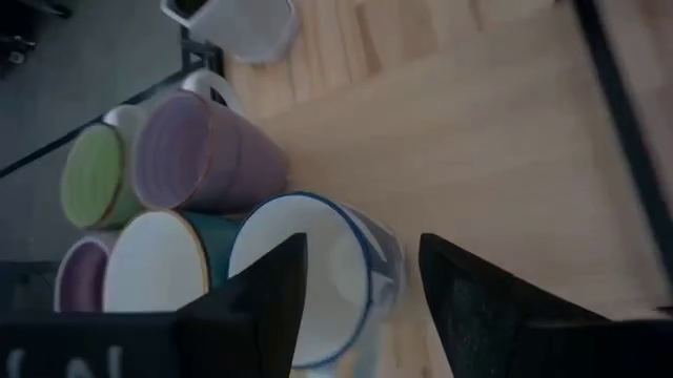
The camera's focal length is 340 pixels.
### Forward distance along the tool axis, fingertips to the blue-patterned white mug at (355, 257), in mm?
roughly 36 mm

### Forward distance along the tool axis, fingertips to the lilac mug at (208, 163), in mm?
roughly 109 mm

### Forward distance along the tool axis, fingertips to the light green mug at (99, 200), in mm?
roughly 136 mm

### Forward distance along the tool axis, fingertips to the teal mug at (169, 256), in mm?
roughly 68 mm

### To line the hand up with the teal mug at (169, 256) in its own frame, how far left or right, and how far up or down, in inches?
4.1 in to the left, then 1.7 in down

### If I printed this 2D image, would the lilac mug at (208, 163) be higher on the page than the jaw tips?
yes

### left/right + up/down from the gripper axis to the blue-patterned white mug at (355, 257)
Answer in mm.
3 mm to the left, then 23 mm down

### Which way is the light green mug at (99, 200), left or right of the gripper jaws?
left

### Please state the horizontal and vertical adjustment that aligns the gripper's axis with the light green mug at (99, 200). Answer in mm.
188 mm to the left, then 35 mm down

